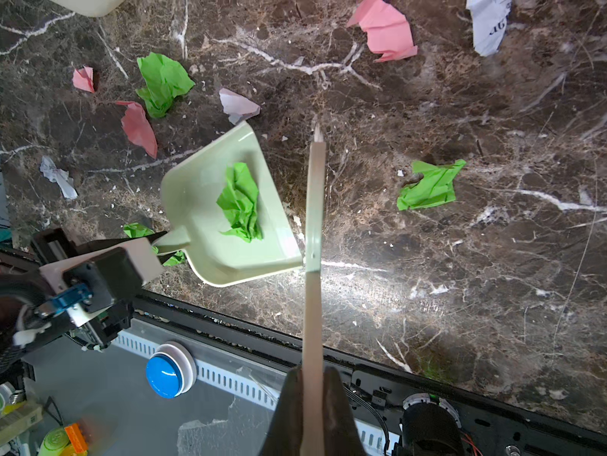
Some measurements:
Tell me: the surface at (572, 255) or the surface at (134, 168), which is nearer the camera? The surface at (572, 255)
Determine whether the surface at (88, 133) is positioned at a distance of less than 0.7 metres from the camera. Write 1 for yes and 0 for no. 1
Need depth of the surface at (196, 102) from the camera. About 0.370 metres
